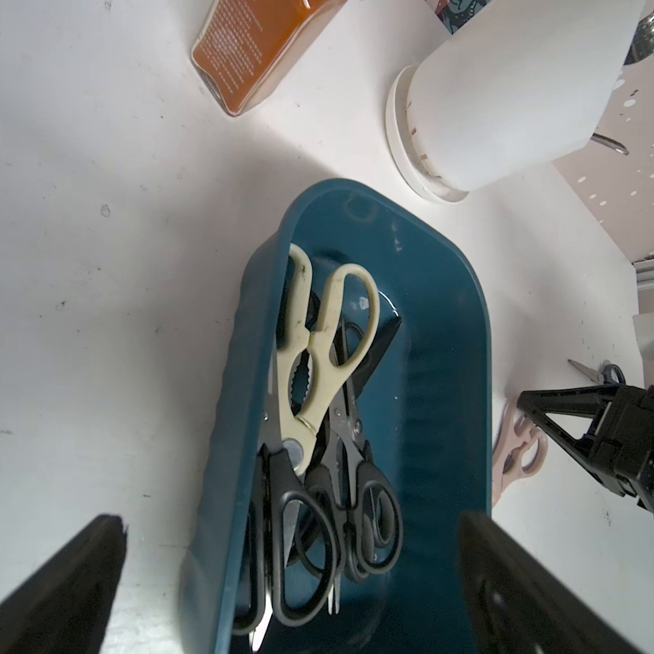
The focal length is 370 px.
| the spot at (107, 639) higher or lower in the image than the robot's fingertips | Lower |
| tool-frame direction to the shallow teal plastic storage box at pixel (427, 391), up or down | Down |
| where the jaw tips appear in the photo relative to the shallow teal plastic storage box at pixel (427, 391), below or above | Below |
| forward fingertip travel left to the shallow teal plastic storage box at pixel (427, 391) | 15 centimeters |
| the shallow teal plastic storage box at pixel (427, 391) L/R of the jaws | Right |
